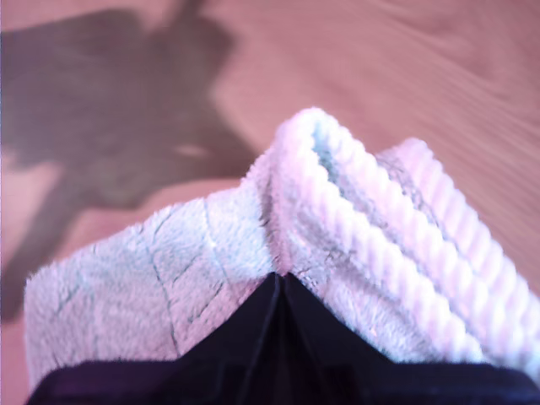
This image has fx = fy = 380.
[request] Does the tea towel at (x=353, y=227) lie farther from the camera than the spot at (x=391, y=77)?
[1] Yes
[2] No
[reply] 2
